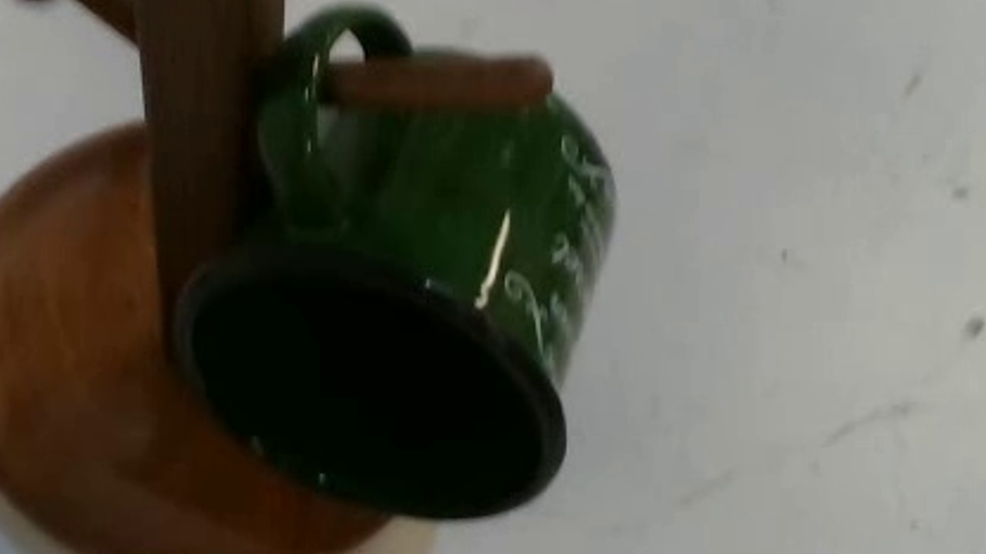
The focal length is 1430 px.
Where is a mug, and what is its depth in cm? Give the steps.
Pixel: (382, 332)
Edge pixels: (253, 215), (576, 334)
Span in the image = √((576 − 253)² + (334 − 215)²) = 344 px
True span ≈ 7.4 cm
Distance = focal length × true span / span in the image = 1430 × 7.4 / 344 = 30.8 cm
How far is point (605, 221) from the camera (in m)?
0.34
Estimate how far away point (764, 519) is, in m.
0.42
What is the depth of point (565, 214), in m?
0.32
